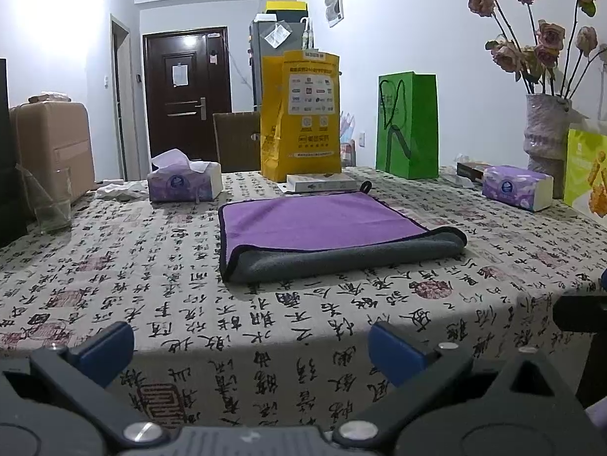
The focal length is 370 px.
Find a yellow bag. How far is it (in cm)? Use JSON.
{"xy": [299, 113], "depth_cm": 79.8}
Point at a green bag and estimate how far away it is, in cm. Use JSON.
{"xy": [406, 95], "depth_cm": 81.1}
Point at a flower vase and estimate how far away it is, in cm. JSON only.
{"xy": [549, 115], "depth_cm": 59.4}
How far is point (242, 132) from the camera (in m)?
1.524
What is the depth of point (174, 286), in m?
0.378
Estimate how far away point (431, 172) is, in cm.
85.5
